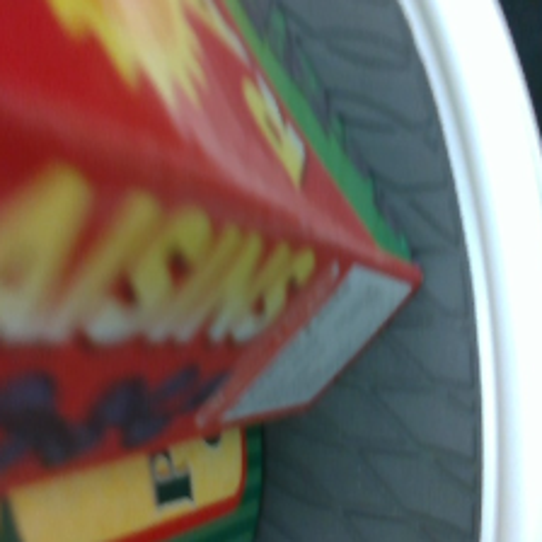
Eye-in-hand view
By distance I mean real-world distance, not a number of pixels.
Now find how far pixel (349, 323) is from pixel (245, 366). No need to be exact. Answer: 28 mm
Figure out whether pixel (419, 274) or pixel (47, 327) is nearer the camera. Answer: pixel (47, 327)
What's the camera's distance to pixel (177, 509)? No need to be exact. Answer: 110 mm
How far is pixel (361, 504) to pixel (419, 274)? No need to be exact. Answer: 37 mm
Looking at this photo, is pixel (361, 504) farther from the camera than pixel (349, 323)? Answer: yes
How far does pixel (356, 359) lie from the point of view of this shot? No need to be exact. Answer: 135 mm
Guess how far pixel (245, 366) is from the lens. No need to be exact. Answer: 90 mm
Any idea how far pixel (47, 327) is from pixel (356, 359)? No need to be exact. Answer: 93 mm
